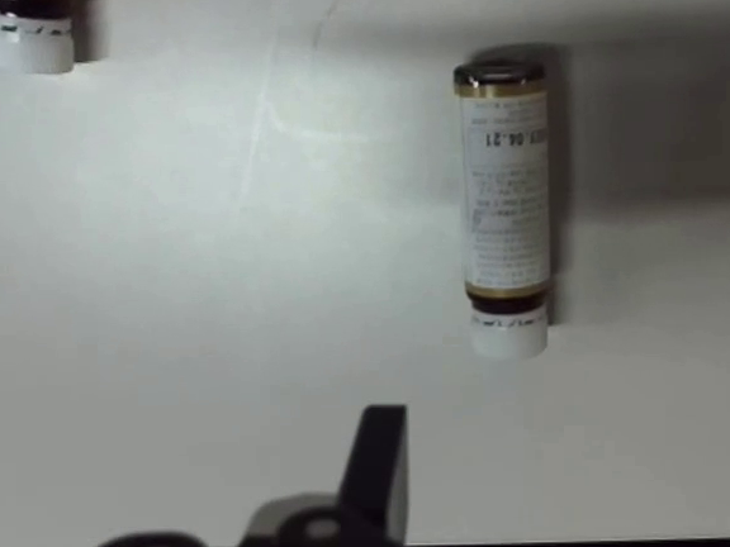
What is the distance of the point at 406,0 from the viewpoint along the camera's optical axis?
251mm

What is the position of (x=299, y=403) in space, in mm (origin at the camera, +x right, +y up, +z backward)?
(-20, -41, -292)

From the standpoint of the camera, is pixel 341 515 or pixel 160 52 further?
pixel 160 52

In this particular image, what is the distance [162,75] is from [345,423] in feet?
0.38

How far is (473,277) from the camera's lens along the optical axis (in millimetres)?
253

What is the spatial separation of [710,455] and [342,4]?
172mm

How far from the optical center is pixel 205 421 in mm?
299

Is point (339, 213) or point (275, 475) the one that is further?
point (275, 475)

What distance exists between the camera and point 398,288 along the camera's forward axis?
276mm

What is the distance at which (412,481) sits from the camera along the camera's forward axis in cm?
29.5

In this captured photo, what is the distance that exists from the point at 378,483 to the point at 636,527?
19.0 cm

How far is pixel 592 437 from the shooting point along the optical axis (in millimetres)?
281

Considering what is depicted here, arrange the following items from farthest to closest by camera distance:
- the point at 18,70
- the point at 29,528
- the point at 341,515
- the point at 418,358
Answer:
1. the point at 29,528
2. the point at 418,358
3. the point at 18,70
4. the point at 341,515

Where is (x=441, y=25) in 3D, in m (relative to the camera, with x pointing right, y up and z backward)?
(0.021, 0.066, -0.252)

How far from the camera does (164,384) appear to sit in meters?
0.30

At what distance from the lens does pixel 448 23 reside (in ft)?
0.82

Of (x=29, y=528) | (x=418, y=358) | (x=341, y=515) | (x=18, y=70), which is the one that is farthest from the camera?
(x=29, y=528)

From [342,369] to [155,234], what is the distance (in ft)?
0.22

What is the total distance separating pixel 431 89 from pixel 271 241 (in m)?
0.06

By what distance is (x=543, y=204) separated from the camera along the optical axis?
0.25 metres

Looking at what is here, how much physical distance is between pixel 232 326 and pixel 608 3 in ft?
0.47

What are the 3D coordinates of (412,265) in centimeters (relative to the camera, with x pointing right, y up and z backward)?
(1.4, 0.2, -27.3)

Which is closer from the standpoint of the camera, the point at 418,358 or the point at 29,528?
the point at 418,358
